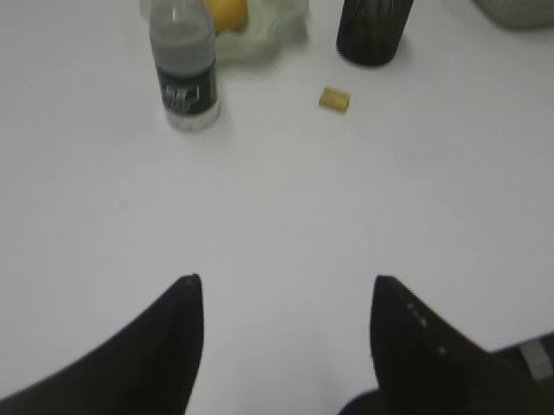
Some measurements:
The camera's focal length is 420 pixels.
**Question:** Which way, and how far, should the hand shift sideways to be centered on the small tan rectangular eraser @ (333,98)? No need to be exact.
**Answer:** Right 6 cm.

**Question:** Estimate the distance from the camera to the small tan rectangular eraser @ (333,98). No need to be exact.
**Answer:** About 48 cm.

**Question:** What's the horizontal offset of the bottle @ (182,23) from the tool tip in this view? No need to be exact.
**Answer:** Left 9 cm.

